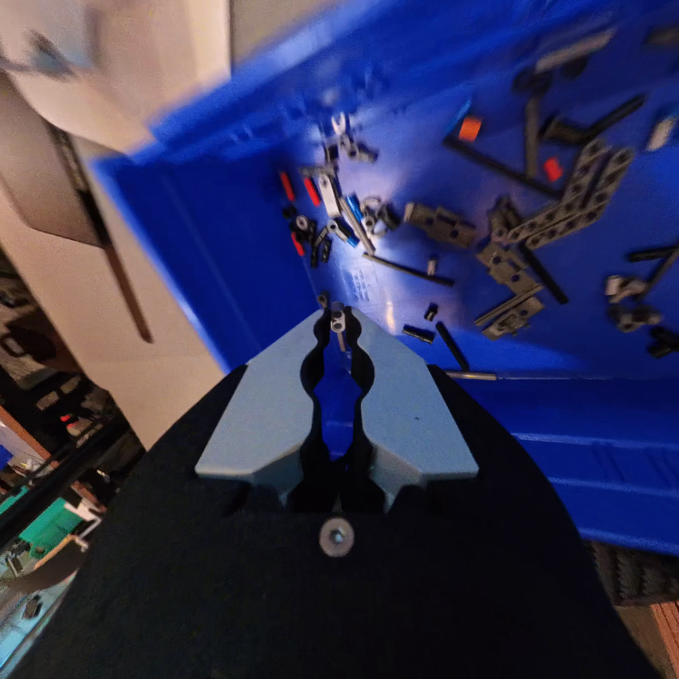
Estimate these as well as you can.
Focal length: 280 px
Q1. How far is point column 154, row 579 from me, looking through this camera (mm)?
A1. 44

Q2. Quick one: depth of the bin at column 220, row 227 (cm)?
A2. 15.0

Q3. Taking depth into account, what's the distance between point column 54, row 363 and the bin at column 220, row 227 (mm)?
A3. 2336

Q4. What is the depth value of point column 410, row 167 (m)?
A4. 0.160

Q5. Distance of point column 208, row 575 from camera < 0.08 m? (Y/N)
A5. Y.

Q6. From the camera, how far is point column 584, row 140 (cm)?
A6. 12.8

